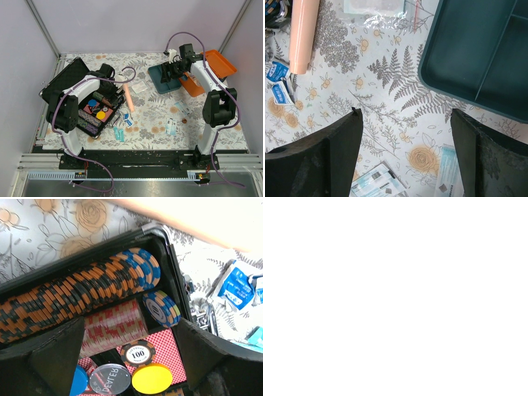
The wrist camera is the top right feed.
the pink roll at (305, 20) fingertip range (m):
0.229
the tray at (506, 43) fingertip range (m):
0.166
